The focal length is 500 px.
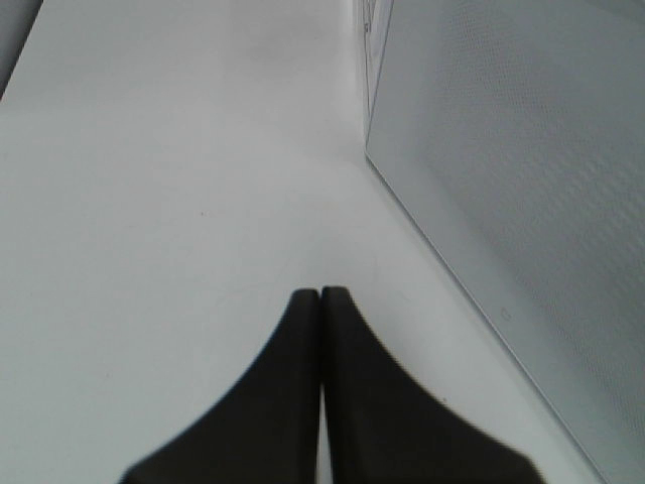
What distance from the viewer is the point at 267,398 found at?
7.5cm

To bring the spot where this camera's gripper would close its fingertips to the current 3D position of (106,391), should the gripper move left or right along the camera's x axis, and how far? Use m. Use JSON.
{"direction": "left", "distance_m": 0.144}

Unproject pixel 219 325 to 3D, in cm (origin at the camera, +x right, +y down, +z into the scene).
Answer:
(-7.4, 7.6, 36.3)

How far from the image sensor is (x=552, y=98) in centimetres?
23.2

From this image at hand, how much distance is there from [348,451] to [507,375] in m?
0.325

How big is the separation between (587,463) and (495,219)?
171 millimetres

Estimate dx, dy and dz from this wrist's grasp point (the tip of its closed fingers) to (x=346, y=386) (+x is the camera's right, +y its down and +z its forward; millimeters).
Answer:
(4, -6, -42)

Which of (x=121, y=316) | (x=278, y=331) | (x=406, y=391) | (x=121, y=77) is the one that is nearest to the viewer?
(x=406, y=391)

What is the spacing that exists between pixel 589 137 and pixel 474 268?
0.152 meters

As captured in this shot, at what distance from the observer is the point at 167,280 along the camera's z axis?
0.379 metres

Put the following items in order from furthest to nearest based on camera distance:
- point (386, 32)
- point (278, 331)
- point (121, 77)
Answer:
point (121, 77), point (386, 32), point (278, 331)

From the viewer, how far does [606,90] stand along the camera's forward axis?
0.673ft

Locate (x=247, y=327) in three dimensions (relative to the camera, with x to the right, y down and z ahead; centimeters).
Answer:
(-5.3, 7.8, 36.3)

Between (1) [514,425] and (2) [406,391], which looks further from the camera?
(1) [514,425]

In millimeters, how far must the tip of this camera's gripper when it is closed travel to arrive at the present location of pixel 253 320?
253

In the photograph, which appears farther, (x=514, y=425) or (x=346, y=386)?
(x=514, y=425)

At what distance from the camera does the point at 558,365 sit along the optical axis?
0.313m

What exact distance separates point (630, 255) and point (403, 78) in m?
0.176

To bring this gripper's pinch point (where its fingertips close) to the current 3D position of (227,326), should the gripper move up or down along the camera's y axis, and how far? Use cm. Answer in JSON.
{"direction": "down", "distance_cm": 4.5}

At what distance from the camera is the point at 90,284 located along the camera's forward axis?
0.375 metres

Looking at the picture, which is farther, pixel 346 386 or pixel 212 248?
pixel 212 248

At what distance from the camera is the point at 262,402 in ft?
0.242

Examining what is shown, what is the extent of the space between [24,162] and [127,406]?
0.773 feet

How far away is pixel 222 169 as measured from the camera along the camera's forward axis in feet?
1.425

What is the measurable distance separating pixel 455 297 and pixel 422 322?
0.109ft

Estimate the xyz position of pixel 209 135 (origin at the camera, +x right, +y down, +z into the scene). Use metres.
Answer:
(-0.102, -0.077, 0.454)

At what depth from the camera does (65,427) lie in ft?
1.065
